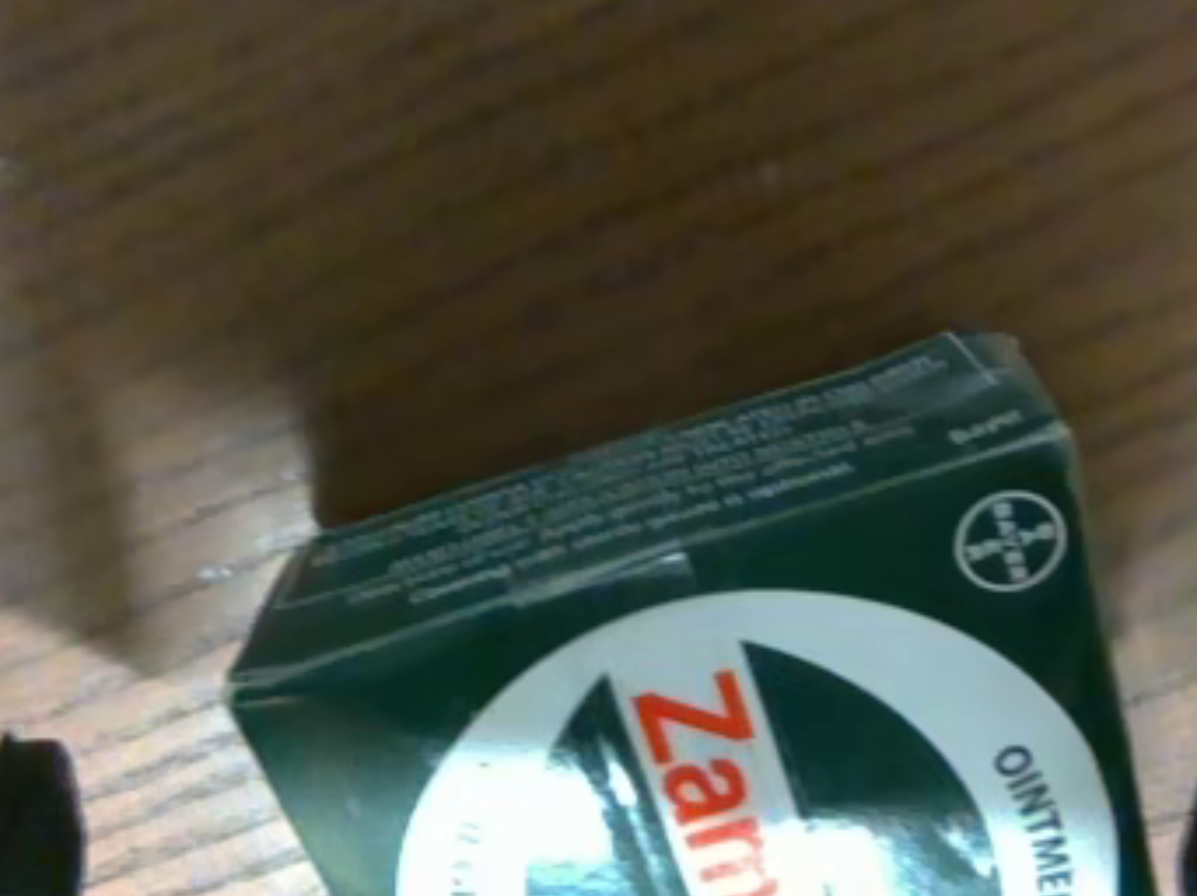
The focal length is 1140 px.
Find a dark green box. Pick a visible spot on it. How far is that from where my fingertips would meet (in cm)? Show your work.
Where the fingertips would meet: at (627, 843), depth ≈ 9.5 cm
Dark green box: at (677, 698), depth ≈ 8.0 cm
Forward = object depth - fingertip depth = 8.0 - 9.5 = -1.5 cm
Right of the fingertips ≈ 0.3 cm
Down from the fingertips ≈ -1.6 cm
Straight-line distance = √(forward² + right² + down²) = √((-1.5)² + 0.3² + (-1.6)²) = 2.2 cm
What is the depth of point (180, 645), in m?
0.108
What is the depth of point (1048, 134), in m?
0.092
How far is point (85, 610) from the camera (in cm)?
10.6
